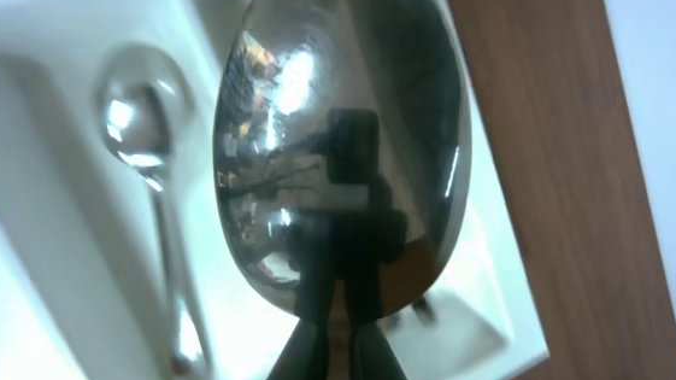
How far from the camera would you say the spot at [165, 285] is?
21 centimetres
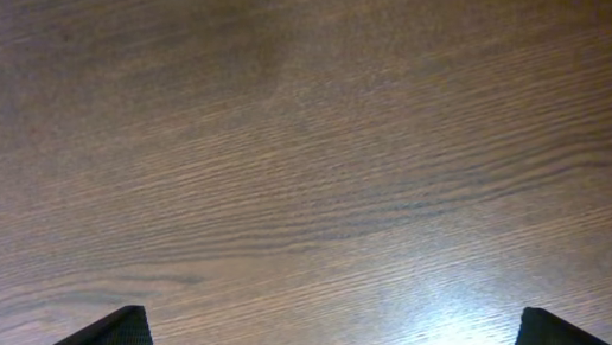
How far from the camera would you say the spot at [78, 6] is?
24 centimetres
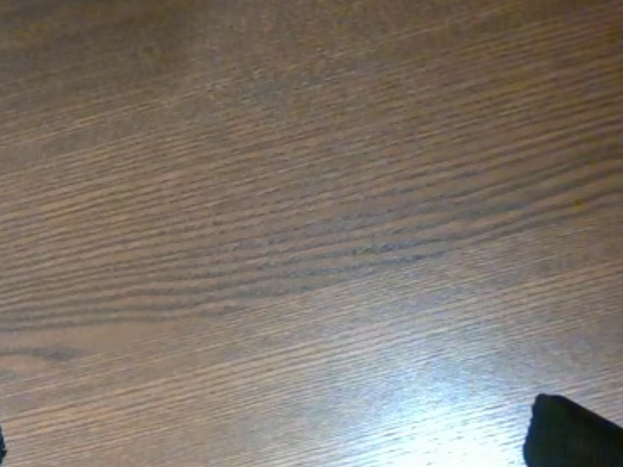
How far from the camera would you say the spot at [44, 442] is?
24 centimetres
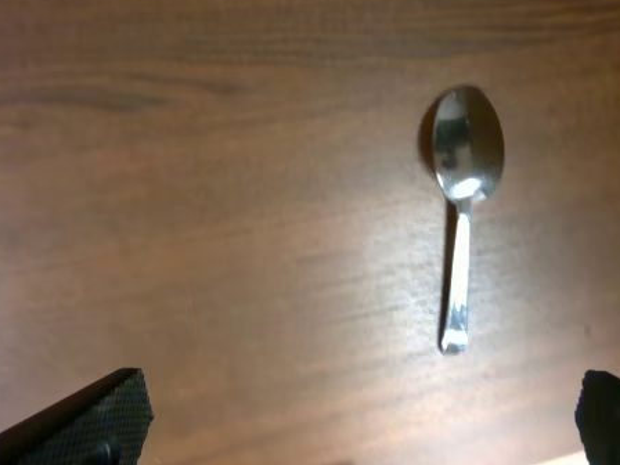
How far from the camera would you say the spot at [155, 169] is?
24 centimetres
